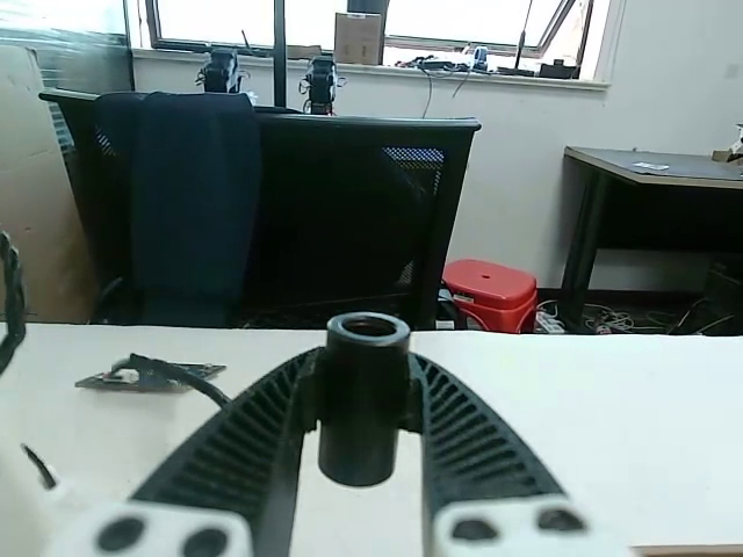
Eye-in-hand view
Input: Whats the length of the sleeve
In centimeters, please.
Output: roughly 4.4 cm
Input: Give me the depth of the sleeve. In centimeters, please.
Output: roughly 12.5 cm
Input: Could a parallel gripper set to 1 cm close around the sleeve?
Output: nope
